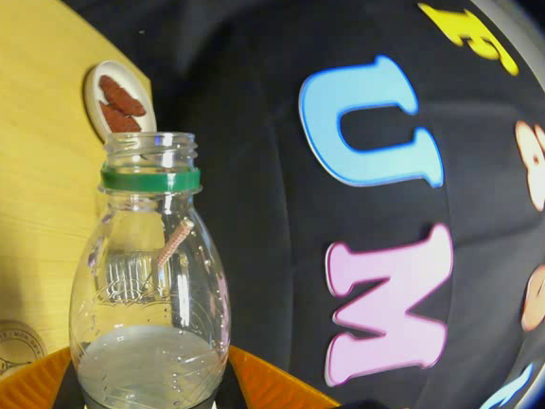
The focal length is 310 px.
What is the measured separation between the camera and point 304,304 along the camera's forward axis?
23.46 inches

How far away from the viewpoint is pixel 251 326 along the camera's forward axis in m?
0.594

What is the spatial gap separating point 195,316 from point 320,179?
0.573m

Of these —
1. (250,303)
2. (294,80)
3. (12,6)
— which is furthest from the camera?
(294,80)

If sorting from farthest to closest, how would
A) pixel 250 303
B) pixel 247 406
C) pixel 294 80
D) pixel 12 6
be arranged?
pixel 294 80 → pixel 250 303 → pixel 12 6 → pixel 247 406

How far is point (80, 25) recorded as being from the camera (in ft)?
1.614

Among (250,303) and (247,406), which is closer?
(247,406)

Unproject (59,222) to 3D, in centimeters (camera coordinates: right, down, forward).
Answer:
(-28.2, 2.5, 34.3)

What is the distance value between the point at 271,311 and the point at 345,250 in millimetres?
204

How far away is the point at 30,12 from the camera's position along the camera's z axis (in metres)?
0.325

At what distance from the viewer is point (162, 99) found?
2.364ft

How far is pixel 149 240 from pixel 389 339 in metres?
0.652

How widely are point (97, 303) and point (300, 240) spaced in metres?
0.551

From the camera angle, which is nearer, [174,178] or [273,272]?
[174,178]

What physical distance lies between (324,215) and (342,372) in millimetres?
381

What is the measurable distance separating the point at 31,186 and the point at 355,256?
0.578 m

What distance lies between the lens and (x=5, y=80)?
0.271 m

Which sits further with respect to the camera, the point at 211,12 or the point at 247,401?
the point at 211,12

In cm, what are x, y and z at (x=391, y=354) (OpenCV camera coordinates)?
(29.4, 34.7, 56.9)

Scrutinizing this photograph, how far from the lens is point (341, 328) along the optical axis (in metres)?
0.585

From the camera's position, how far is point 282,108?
680 mm

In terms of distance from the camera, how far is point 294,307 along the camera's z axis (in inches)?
23.45

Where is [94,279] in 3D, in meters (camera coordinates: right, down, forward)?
(-0.054, 0.027, 0.081)
